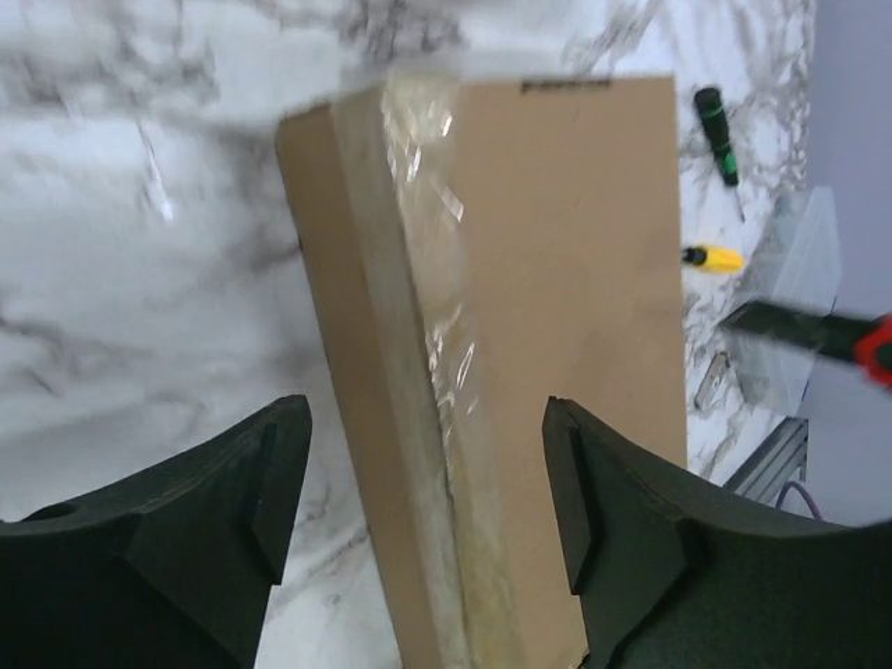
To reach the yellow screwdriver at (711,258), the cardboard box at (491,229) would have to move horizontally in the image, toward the right.
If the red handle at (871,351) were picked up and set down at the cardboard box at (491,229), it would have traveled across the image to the left.
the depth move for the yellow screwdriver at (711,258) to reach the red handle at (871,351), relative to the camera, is closer
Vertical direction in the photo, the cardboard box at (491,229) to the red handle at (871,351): down.
